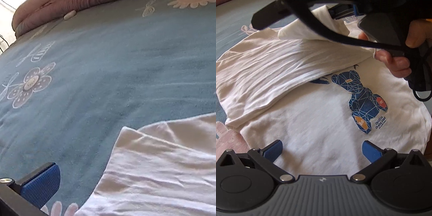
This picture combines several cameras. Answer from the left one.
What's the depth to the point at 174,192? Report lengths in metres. approx. 0.229 metres
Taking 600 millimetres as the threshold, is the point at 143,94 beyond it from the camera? no
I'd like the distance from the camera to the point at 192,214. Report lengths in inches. approx. 7.9 inches
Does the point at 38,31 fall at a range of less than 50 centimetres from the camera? no
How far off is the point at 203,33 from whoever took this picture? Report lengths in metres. approx. 0.415 metres
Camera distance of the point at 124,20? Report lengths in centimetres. approx. 64.5 centimetres
